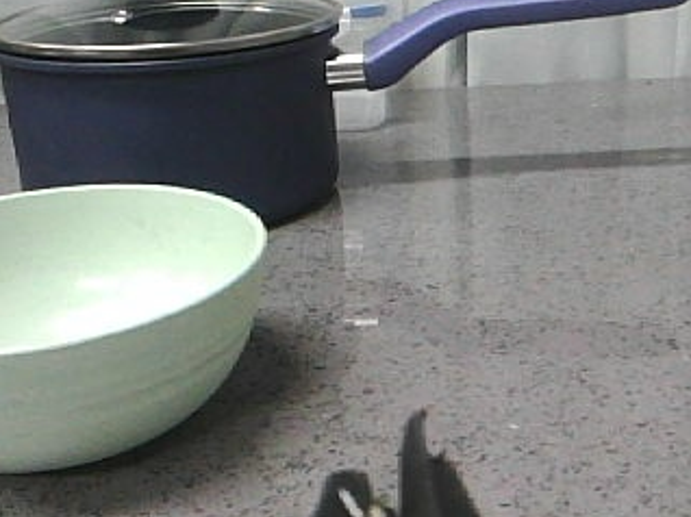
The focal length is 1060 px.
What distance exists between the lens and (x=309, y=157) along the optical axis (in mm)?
517

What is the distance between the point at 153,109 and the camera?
1.557ft

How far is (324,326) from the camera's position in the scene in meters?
0.391

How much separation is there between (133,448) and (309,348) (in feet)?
0.256

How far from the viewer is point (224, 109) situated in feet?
1.575

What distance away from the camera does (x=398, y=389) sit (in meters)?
0.339

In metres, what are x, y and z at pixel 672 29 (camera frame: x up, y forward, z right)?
(0.160, 0.738, 0.229)

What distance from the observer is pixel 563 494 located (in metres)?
0.276

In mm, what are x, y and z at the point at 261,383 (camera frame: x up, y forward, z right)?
(-42, 355, -28)

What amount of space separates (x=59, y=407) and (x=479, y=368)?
0.138 meters

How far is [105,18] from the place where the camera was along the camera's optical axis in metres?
0.508

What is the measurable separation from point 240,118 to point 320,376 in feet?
0.562

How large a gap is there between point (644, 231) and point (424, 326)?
0.132 m

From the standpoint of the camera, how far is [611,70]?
0.753 meters

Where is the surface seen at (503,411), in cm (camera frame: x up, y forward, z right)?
(-4.6, 31.9, 4.8)

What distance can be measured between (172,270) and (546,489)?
0.542 ft

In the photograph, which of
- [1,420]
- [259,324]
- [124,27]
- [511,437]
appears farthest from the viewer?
[124,27]

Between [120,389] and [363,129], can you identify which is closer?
[120,389]

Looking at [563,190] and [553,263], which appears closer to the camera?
[553,263]

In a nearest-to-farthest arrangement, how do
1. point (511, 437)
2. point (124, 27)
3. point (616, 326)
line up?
point (511, 437)
point (616, 326)
point (124, 27)

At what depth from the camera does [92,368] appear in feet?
0.881

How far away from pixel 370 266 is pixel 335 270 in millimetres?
15

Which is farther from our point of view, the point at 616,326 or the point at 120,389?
the point at 616,326
